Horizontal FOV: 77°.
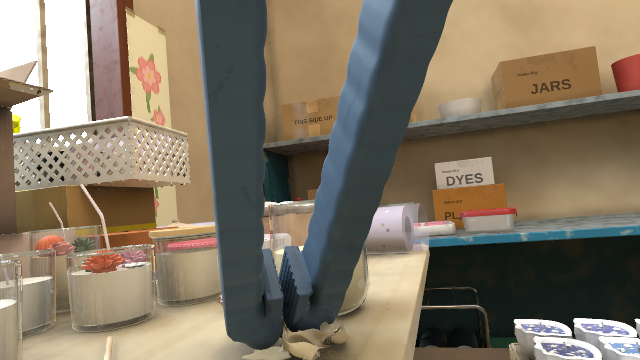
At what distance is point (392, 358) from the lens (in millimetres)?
212

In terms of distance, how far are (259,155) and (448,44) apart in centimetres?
173.4

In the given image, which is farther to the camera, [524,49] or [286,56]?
[286,56]

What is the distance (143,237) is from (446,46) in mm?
1536

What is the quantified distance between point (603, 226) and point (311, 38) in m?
1.372

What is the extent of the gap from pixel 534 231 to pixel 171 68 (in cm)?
114.4

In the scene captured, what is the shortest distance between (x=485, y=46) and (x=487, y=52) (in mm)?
27

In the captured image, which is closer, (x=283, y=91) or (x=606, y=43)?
(x=606, y=43)

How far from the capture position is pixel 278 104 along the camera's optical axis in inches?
75.18

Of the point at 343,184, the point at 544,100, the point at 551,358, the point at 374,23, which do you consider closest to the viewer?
the point at 374,23

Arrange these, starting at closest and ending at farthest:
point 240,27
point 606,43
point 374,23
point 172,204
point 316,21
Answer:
1. point 240,27
2. point 374,23
3. point 172,204
4. point 606,43
5. point 316,21

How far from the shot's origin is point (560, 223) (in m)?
1.319

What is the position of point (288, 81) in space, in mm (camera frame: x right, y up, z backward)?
(-149, 465, -1900)

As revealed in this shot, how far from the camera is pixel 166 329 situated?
310 mm

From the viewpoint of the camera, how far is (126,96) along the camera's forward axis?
0.977 meters

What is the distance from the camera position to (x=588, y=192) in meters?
1.532

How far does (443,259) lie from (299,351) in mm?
1542

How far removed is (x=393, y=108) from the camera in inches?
6.45

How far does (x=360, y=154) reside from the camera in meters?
0.175

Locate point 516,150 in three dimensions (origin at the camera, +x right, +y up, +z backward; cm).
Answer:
(78.6, 11.8, -160.9)

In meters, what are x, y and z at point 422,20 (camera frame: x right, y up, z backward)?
(0.036, 0.057, -0.143)

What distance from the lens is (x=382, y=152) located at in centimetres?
17.7

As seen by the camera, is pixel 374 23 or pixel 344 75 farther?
pixel 344 75
